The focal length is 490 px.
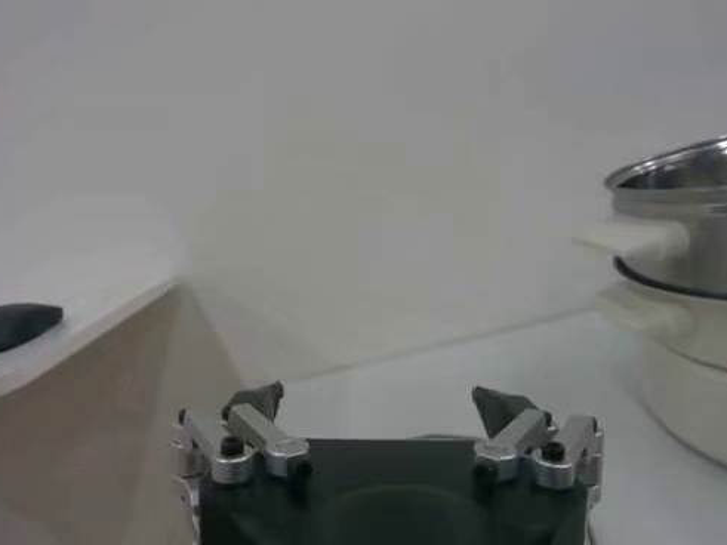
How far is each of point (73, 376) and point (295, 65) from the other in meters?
0.582

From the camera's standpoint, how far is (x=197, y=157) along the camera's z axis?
25.90 inches

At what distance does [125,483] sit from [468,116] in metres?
0.801

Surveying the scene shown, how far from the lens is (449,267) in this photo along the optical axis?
0.690 meters

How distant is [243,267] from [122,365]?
258 millimetres

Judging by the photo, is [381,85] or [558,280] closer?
[381,85]

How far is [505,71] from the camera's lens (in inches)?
24.39

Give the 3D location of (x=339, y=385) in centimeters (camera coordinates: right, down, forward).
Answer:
(-3.3, 15.9, 68.5)

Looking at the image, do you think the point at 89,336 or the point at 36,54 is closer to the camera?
the point at 89,336

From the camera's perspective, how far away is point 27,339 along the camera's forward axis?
20.38 inches

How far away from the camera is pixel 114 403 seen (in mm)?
771

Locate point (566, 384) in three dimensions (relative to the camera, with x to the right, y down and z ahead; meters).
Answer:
(0.223, 0.123, 0.535)

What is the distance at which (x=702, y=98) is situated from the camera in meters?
0.617

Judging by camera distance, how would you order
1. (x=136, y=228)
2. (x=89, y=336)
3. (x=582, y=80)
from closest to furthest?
(x=89, y=336), (x=582, y=80), (x=136, y=228)

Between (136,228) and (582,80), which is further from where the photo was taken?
(136,228)

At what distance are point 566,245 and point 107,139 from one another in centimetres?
64.4

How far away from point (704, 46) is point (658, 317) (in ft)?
1.471

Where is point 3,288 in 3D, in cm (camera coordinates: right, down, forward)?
(-53.5, 2.3, 71.3)

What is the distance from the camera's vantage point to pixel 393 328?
71.7 cm

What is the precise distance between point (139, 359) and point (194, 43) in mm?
463

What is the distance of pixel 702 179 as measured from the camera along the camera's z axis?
471mm

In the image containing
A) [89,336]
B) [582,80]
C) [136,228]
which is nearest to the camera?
[89,336]

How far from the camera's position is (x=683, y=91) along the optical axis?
616mm
